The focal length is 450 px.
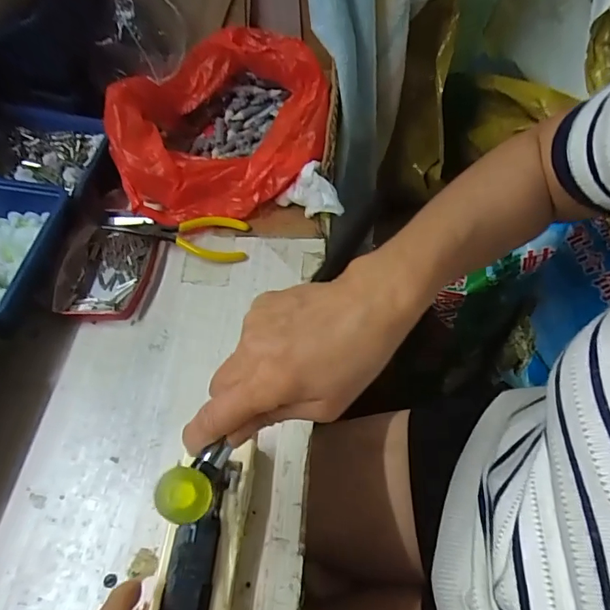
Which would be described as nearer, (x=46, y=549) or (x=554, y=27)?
(x=46, y=549)

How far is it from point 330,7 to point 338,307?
0.988 feet

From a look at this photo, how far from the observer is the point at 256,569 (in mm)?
280

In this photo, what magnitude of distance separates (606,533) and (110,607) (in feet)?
0.737

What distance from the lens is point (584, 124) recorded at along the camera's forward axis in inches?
10.25

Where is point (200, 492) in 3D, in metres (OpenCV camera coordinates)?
(-0.047, 0.086, 0.207)

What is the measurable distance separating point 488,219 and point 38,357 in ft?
1.185

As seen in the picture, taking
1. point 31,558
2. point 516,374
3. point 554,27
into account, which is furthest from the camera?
point 516,374

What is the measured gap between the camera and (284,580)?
0.904ft

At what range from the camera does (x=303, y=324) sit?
22.9 cm

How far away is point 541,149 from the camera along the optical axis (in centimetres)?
29.3

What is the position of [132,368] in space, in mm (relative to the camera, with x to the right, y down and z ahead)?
(-138, 50, 364)

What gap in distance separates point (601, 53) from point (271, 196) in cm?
37.1

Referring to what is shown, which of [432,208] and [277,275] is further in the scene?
[277,275]

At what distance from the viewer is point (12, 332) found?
0.378 m

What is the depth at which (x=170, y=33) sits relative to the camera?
1.758 feet

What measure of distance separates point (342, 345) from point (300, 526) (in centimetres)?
14.3

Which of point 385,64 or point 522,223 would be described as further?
point 385,64

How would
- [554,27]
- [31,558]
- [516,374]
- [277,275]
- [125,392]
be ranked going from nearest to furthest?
[31,558]
[125,392]
[277,275]
[554,27]
[516,374]

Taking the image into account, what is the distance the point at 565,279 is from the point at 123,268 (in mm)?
721

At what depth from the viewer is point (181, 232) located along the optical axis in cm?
43.2

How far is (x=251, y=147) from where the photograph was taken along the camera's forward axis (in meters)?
0.494

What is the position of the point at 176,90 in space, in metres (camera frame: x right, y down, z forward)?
(-0.143, -0.239, 0.507)
